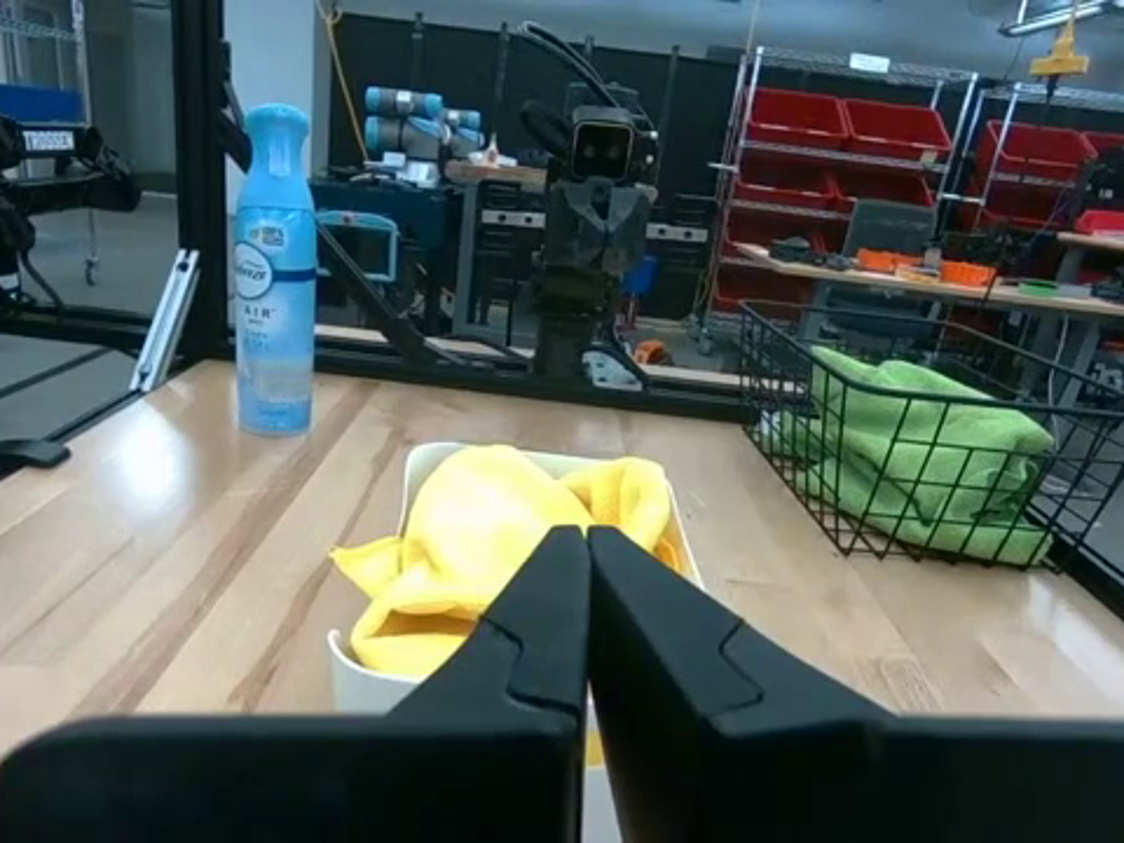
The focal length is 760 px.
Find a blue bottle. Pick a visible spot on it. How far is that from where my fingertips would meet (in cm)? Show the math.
Where the fingertips would meet: at (590, 556), depth ≈ 10.9 cm
Blue bottle: at (270, 237), depth ≈ 54.1 cm
Ahead = object depth - fingertip depth = 54.1 - 10.9 = 43.2 cm
Right of the fingertips ≈ -18.6 cm
Down from the fingertips ≈ -15.3 cm
Total distance = sqrt(ahead^2 + right^2 + down^2) = sqrt(43.2^2 + (-18.6)^2 + (-15.3)^2) = 49.5 cm
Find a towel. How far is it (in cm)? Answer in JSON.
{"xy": [942, 478], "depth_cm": 51.7}
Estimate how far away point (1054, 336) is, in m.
3.330
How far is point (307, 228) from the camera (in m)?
0.555
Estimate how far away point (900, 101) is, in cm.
386.5
